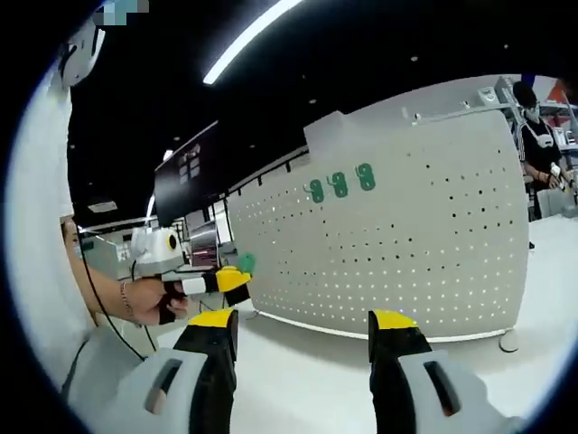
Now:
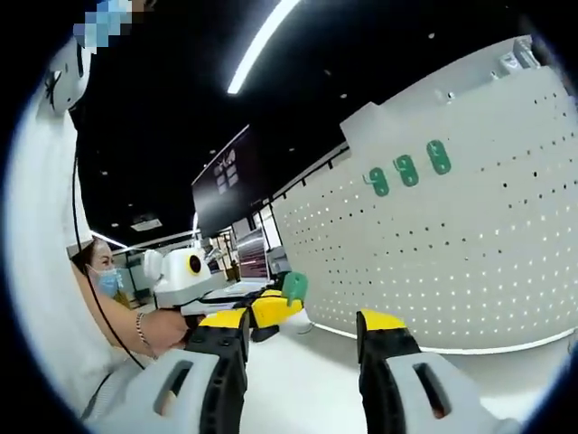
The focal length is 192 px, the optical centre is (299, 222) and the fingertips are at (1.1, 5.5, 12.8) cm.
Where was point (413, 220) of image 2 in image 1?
[351, 224]
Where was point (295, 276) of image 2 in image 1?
[245, 255]
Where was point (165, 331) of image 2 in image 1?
[146, 296]
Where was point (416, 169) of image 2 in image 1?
[348, 184]
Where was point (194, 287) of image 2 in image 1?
[171, 260]
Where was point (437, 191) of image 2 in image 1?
[366, 204]
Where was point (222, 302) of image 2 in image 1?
[193, 272]
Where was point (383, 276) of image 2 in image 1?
[324, 269]
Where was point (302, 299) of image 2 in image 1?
[251, 274]
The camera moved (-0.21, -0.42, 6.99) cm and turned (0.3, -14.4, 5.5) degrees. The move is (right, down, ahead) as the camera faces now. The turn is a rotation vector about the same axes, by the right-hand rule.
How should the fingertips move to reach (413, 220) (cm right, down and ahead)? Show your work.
Same point in image 1: (351, 224)
Lens distortion: too large to triangulate
Depth by eye ≈ 23.7 cm
Right of the camera ≈ 16.1 cm
Down from the camera ≈ -0.3 cm
Offset = (right, down, depth) - fingertips = (16.1, -0.3, 23.7) - (1.1, 5.5, 12.8) = (15.0, -5.8, 10.9) cm
Would the fingertips close on that exact spot? no
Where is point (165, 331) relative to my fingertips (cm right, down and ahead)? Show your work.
Same point in image 1: (146, 296)
Lens distortion: too large to triangulate
Depth by eye ≈ 15.2 cm
Right of the camera ≈ -15.4 cm
Down from the camera ≈ 12.5 cm
Offset = (right, down, depth) - fingertips = (-15.4, 12.5, 15.2) - (1.1, 5.5, 12.8) = (-16.5, 7.0, 2.4) cm
Would the fingertips close on that exact spot? no
